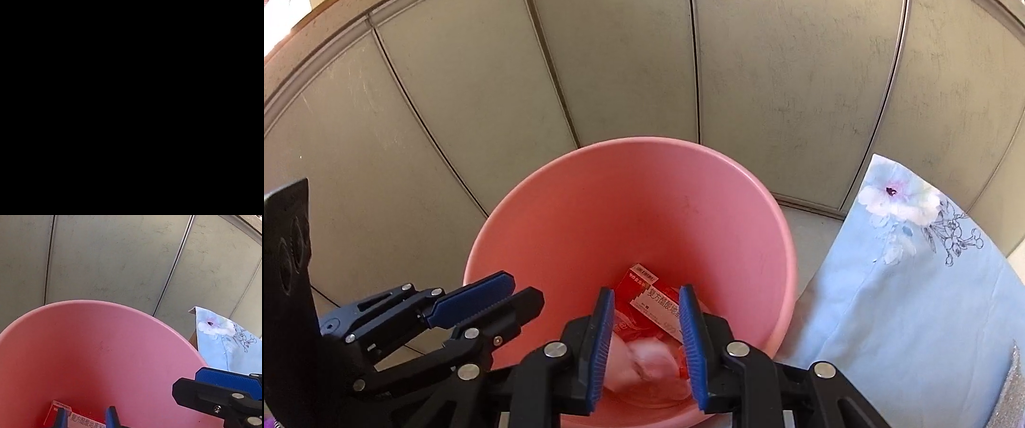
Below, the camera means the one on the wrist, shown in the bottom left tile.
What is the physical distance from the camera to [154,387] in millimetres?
265

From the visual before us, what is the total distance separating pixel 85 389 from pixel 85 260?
41.0 cm

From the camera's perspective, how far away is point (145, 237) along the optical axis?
591 millimetres

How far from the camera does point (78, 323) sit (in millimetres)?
249

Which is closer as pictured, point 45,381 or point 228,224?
point 45,381

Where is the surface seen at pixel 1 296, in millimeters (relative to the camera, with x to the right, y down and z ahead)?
(-408, -97, 565)

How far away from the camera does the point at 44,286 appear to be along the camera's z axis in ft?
1.955

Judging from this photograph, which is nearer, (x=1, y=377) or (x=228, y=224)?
(x=1, y=377)

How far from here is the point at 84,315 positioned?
246 mm

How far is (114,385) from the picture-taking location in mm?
304

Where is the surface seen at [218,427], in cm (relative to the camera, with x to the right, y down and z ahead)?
(8.3, 8.7, 15.2)

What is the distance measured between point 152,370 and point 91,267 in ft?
1.434

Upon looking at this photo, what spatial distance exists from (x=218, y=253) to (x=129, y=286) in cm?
35.9

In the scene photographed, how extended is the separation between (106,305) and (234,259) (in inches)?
26.60

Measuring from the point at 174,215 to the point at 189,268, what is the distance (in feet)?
0.655

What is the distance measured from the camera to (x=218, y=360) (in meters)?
0.253

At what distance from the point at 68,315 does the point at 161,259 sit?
1.615 ft

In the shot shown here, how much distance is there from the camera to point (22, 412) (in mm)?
206

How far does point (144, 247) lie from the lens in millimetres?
610

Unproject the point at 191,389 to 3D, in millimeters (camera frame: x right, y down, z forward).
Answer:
(39, 40, 120)

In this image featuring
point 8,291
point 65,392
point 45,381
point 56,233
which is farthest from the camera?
point 8,291

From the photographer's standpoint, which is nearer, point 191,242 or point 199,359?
point 199,359

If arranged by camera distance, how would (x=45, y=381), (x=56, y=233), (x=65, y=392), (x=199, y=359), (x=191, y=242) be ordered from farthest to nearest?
(x=191, y=242), (x=56, y=233), (x=65, y=392), (x=45, y=381), (x=199, y=359)
